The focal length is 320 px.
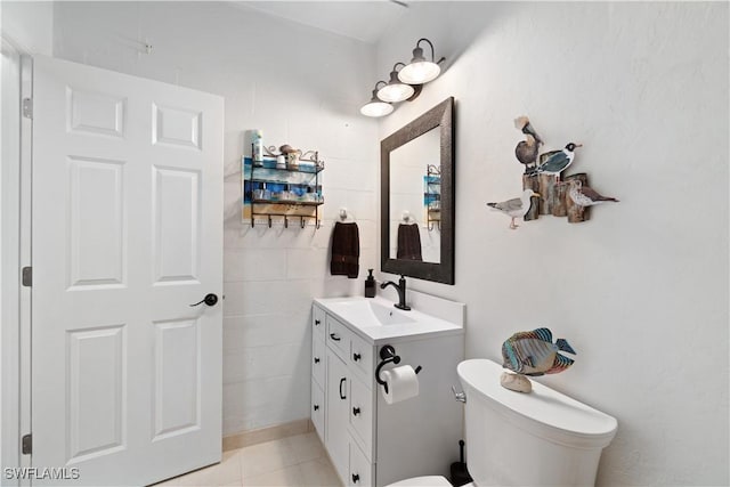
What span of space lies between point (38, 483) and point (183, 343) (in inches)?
30.9

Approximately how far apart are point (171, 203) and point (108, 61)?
82 centimetres

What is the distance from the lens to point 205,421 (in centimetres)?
177

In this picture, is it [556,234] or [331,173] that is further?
[331,173]

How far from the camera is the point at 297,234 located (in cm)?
209

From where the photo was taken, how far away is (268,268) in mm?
2027

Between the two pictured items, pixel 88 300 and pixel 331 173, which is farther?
pixel 331 173

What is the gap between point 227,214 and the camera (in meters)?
1.92

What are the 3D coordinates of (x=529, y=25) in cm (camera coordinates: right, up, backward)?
(61, 81, -121)

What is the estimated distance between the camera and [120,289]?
5.16 feet

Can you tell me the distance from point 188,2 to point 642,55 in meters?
2.20

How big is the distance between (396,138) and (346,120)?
414mm

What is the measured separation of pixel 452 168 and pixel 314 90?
1160 mm

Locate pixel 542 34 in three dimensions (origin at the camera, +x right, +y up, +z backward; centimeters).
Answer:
(63, 75, -116)

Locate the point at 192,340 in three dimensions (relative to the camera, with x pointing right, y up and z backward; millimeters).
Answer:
(-926, -520, -1732)

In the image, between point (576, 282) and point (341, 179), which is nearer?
point (576, 282)

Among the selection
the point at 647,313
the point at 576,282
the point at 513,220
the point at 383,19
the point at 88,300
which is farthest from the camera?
the point at 383,19

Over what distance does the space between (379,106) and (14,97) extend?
1.73 meters

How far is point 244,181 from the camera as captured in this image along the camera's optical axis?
1.95m

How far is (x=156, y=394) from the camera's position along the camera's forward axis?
1.66 m

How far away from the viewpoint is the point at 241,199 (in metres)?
1.95

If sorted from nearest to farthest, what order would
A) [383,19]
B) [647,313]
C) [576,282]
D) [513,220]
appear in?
1. [647,313]
2. [576,282]
3. [513,220]
4. [383,19]

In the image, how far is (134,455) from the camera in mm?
1613
